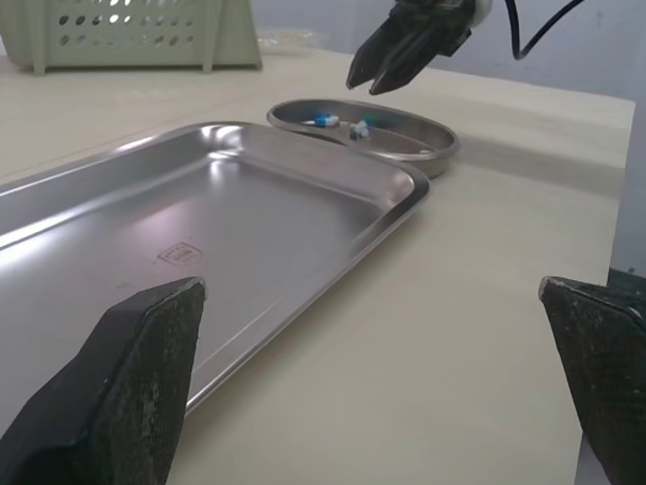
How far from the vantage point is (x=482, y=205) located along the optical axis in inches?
14.14

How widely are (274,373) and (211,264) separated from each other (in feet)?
0.297

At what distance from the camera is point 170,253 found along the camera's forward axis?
0.925 feet

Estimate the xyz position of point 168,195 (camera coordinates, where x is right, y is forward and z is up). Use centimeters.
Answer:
(-10.9, 34.4, 3.3)

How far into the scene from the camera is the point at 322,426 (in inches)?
7.42

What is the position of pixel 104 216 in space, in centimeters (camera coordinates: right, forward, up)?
(-14.0, 31.2, 1.7)

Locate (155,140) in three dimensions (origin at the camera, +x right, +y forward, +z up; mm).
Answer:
(-125, 365, 77)

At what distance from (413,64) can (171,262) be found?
0.241 m

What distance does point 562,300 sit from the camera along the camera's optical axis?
9.3cm

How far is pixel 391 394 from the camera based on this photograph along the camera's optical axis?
204 millimetres

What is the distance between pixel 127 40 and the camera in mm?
614

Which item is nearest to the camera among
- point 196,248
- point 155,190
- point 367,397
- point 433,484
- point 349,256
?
point 433,484

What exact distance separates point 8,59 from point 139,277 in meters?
0.574

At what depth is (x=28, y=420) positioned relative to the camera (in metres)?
0.058

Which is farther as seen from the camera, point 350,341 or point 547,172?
point 547,172

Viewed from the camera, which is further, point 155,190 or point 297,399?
point 155,190

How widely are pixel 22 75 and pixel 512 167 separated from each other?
57.5 centimetres

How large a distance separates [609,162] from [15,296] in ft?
1.575

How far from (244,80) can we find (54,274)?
0.430 m

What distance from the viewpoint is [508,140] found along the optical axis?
0.486 meters

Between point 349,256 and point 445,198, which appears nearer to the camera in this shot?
point 349,256

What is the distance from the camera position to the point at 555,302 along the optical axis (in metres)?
0.096

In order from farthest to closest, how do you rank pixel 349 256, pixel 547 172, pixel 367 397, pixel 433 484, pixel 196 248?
pixel 547 172
pixel 196 248
pixel 349 256
pixel 367 397
pixel 433 484
